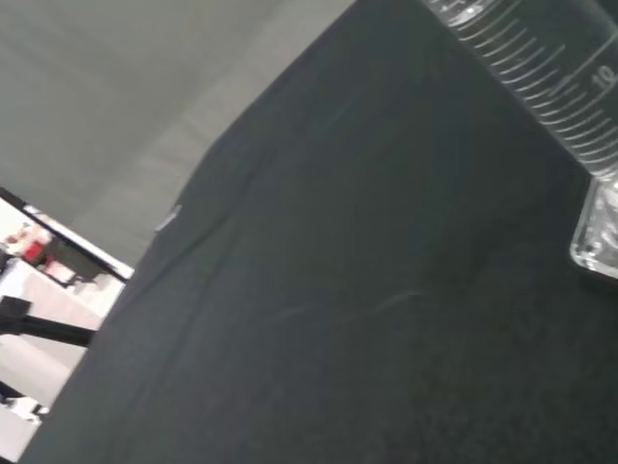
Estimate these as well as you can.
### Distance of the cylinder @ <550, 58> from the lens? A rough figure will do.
Somewhere near 0.17 m.

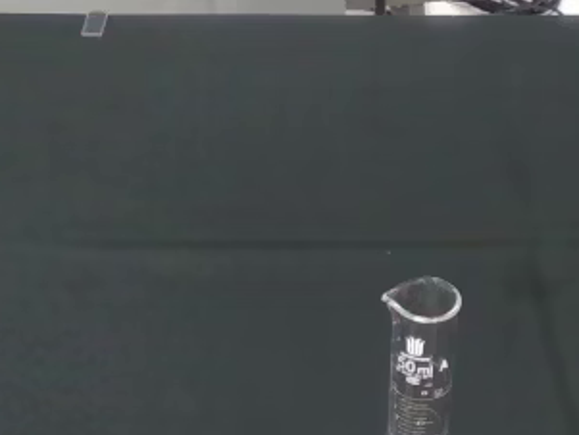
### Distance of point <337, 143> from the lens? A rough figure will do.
Somewhere near 0.90 m.

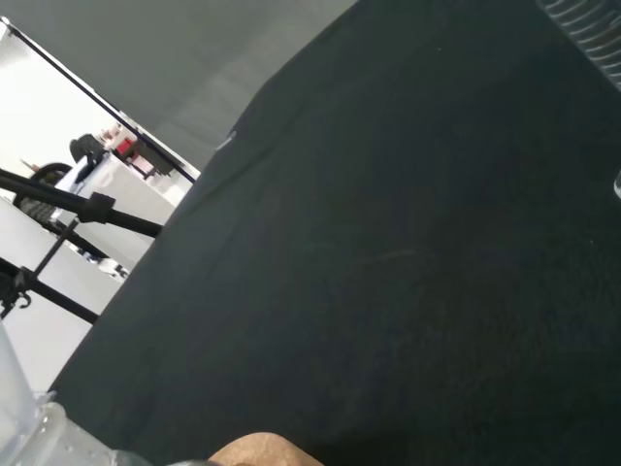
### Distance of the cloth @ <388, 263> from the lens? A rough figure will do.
Somewhere near 0.27 m.

